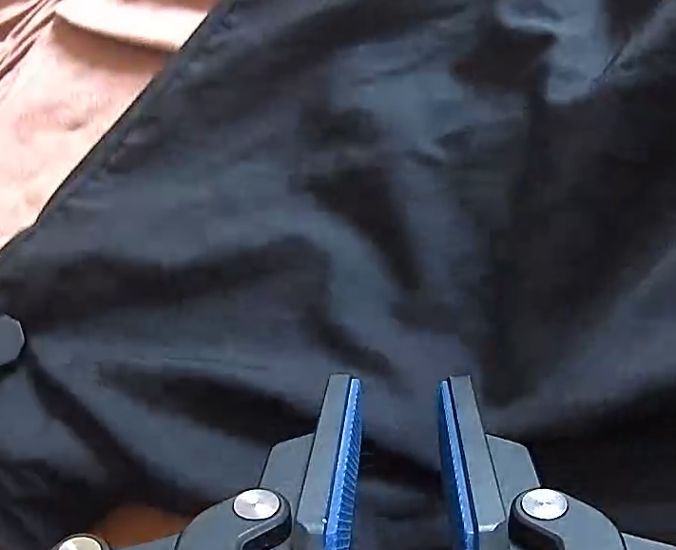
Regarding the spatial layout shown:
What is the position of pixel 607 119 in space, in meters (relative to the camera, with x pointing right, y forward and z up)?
(0.075, 0.151, 0.044)

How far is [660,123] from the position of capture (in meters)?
0.145

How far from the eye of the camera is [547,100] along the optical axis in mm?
165

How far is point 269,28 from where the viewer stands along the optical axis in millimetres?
217

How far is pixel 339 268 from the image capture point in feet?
0.590

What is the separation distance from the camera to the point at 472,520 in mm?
79

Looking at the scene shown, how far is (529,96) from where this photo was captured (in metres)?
0.169

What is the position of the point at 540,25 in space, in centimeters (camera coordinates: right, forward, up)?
(6.5, 17.2, 8.1)

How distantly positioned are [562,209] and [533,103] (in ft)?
0.118

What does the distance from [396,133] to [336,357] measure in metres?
0.073

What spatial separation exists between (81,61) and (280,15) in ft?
0.641

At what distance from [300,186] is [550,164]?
0.081 metres

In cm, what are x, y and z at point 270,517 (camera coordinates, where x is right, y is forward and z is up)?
(-1.0, 7.9, -3.4)

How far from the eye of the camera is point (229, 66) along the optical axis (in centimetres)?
21.8

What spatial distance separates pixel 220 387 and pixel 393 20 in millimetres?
141

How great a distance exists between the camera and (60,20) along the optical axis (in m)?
0.388

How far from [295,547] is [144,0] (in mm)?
346

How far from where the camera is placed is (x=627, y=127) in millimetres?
149
